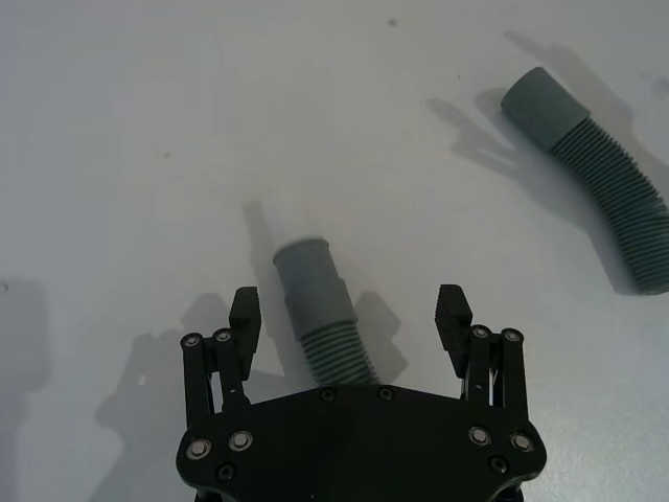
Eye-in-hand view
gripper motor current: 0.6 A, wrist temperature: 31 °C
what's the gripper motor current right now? 0.6 A
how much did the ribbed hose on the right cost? can't tell from the photo
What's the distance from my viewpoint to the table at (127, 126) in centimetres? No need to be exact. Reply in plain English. Looks like 20 centimeters.
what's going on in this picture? a black two-fingered gripper is over a pale surface with two grey-green ribbed hose pieces on it.
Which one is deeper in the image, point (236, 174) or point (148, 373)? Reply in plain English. Point (236, 174) is further.
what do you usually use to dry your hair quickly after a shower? a hair dryer
